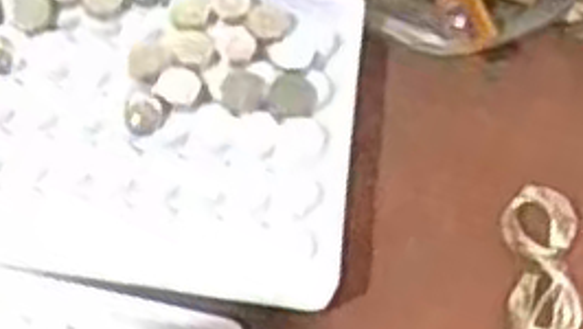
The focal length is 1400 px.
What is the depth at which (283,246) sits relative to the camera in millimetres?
359

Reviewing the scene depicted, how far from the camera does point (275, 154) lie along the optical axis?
372mm

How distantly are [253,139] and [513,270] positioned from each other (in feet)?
0.257

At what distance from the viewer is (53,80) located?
0.377 meters

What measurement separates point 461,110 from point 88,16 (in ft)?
0.360

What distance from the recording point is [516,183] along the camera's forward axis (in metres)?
0.397

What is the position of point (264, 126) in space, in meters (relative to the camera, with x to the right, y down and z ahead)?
(-0.007, -0.010, 0.376)

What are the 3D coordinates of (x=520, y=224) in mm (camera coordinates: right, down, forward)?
(62, 16, 385)

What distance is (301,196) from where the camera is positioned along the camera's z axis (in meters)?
0.367

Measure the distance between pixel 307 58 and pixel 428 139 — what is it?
0.145 ft

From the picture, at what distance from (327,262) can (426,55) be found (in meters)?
0.086

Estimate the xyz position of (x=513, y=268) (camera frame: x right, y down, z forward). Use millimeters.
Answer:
(59, 28, 380)

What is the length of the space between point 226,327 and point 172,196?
0.037 m

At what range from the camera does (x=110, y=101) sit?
376 millimetres

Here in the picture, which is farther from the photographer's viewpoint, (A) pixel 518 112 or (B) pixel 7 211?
(A) pixel 518 112

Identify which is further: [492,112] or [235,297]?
[492,112]

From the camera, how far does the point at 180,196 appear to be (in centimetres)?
36.3

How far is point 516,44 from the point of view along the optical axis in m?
0.420

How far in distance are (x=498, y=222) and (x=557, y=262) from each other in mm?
20

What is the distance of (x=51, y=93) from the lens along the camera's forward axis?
0.375 m
